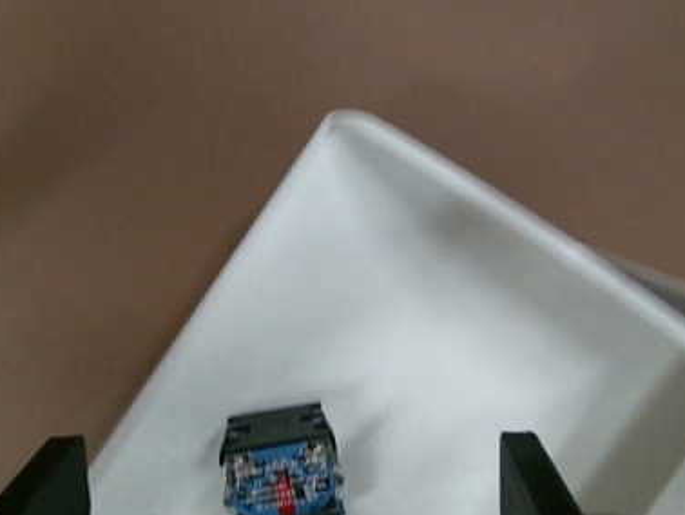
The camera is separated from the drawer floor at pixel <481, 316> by 27 cm.
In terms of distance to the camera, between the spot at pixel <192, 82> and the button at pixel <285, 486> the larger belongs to the spot at pixel <192, 82>.
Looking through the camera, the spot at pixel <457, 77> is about 31 cm away.
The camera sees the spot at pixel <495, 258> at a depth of 26 cm.
